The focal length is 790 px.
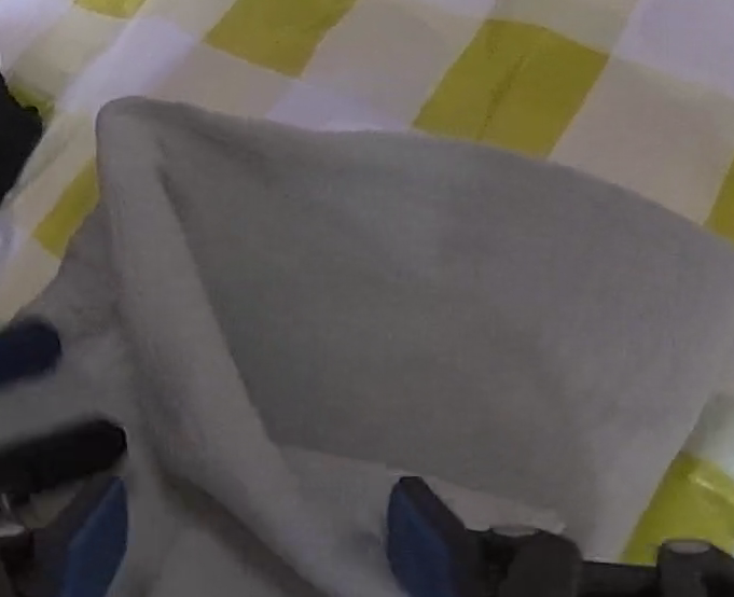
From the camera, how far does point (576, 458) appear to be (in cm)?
19.7

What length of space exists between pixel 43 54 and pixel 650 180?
299 millimetres

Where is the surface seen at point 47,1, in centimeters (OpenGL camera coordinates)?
(-17.2, 16.5, -39.7)

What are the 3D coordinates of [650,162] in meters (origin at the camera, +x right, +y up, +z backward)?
(0.094, 0.044, -0.251)

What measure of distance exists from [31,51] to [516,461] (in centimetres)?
32.5

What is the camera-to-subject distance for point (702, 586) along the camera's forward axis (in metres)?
0.08

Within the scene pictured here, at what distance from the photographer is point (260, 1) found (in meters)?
0.34

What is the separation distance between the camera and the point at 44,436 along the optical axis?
7.70 inches

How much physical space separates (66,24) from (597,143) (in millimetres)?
280

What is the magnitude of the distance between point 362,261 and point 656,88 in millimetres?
127

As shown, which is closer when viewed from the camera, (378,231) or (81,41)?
(378,231)

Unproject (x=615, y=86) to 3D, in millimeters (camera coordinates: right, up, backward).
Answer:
(89, 73, -266)

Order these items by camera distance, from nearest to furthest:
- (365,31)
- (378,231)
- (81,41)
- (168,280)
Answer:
(168,280), (378,231), (365,31), (81,41)

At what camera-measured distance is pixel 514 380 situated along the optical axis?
0.20 m

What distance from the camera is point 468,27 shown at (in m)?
0.30

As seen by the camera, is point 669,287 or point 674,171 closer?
point 669,287

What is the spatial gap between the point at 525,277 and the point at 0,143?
0.25 metres

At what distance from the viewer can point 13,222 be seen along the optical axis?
0.32m

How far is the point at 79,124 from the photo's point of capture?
1.103ft

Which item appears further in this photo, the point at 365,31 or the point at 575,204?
the point at 365,31

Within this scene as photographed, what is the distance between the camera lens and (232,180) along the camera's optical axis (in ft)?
0.70

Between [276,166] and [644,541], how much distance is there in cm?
14.2

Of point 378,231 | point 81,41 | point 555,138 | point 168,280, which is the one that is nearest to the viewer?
point 168,280
